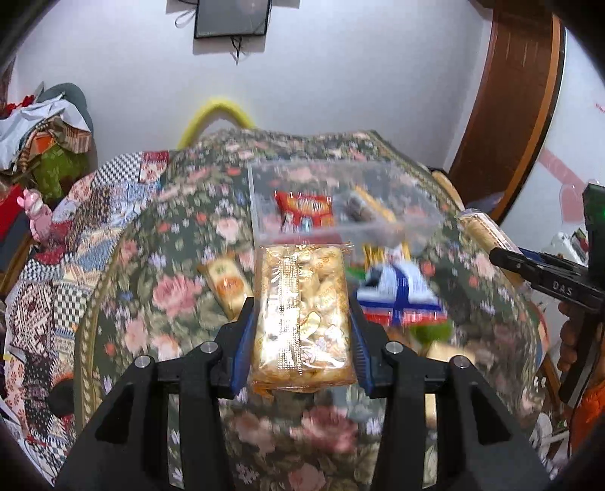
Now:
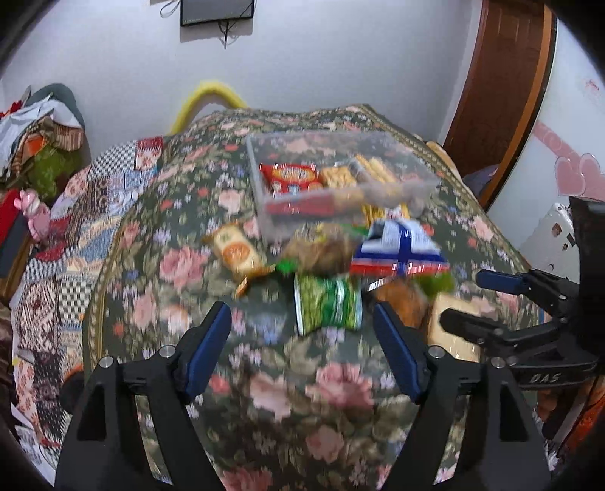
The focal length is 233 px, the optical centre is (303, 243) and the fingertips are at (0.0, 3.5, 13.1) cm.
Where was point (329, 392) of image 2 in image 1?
[314, 434]
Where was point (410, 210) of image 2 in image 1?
[411, 248]
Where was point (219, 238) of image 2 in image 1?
[213, 269]
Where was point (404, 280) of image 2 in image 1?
[399, 329]
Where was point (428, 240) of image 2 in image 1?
[426, 288]
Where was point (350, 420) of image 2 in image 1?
[333, 461]
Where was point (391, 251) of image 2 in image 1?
[388, 300]
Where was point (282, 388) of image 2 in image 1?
[267, 428]
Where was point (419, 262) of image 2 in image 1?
[415, 310]
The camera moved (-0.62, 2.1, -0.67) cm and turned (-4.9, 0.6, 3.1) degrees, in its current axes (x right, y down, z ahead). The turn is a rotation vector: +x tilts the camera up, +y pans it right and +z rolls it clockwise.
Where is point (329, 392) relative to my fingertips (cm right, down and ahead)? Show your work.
Match in image 1: (314, 434)
Lens distortion: too large to triangulate
Depth ≈ 16.2 cm
Right of the camera ≈ 2.1 cm
Down from the camera ≈ 12.2 cm
Offset = (right, down, depth) − fingertips = (2.1, 12.2, 16.2) − (0.0, 3.5, 13.1) = (2.1, 8.7, 3.1) cm
Between the fingers? no
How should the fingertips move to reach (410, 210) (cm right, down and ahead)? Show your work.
Match in image 1: (411, 248)
Lens distortion: too large to triangulate
Depth ≈ 31.2 cm
Right of the camera ≈ 15.6 cm
Down from the camera ≈ -4.9 cm
Offset = (right, down, depth) − fingertips = (15.6, -4.9, 31.2) − (0.0, 3.5, 13.1) = (15.6, -8.4, 18.1) cm
Between the fingers? no
